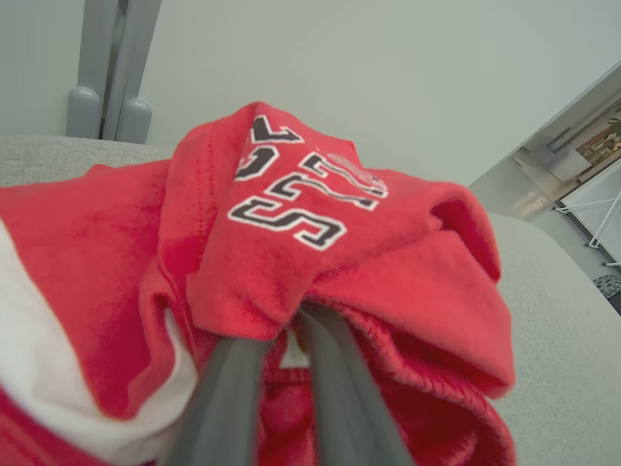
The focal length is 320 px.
From where the picture was taken, the spot at (485, 108) is about 30.1 inches away.
The spot at (418, 156) is more remote from the camera than the spot at (287, 22) by 13.5 inches.
Between the spot at (41, 153) and the spot at (377, 47), the greater distance from the camera belongs to the spot at (377, 47).
When the spot at (458, 30) and the spot at (500, 133) are compared by camera distance, the farther is the spot at (500, 133).
Between the spot at (458, 30) and the spot at (41, 153), the distance is 25.6 inches.
